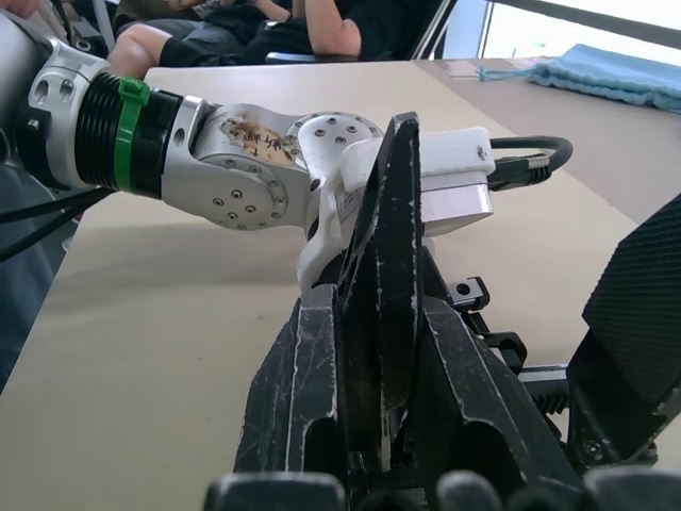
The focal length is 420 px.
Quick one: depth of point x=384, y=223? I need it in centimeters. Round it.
7cm.

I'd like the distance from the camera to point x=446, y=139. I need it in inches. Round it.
5in.

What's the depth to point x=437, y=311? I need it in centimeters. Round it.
8cm.

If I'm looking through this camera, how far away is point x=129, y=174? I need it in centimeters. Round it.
21cm.

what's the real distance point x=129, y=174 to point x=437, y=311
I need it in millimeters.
184mm.

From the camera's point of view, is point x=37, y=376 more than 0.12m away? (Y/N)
Y.

